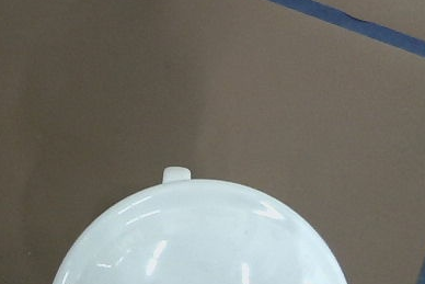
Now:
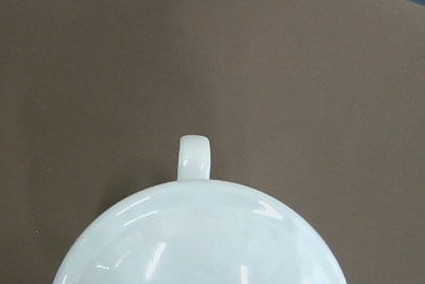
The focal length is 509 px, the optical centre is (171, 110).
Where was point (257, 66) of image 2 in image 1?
[239, 100]
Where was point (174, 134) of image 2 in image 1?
[160, 162]
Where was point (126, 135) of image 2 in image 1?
[115, 163]
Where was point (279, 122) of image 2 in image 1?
[259, 152]
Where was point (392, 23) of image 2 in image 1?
[364, 62]
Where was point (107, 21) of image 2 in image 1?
[100, 56]
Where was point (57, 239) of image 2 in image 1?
[48, 260]
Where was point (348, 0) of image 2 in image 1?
[324, 40]
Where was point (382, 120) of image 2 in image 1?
[355, 152]
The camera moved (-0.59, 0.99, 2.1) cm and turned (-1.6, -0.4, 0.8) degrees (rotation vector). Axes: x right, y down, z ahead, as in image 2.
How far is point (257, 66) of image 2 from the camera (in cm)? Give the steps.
Match in image 1: (239, 100)
Lens distortion: small
Corrected for the turn = (239, 100) rotated by (1.6, 0.4, -0.8) degrees = (242, 85)
Shift in y = 85 - 66 = 19 px
Pixels from centre = 85 - 110 = -25 px
Depth = (focal length * move down - pixels from centre * move ahead) / shift = (509 * 0.99 - (-25) * 2.1) / 19 = (503.91 - (-52.5)) / 19 = 556.41 / 19 = 29.3 cm
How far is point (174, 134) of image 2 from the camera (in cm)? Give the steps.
Match in image 1: (160, 162)
Lens distortion: small
Corrected for the turn = (160, 162) rotated by (1.6, 0.4, -0.8) degrees = (164, 148)
Shift in y = 148 - 134 = 14 px
Pixels from centre = 148 - 110 = 38 px
Depth = (focal length * move down - pixels from centre * move ahead) / shift = (509 * 0.99 - 38 * 2.1) / 14 = (503.91 - 79.8) / 14 = 424.11 / 14 = 30.3 cm
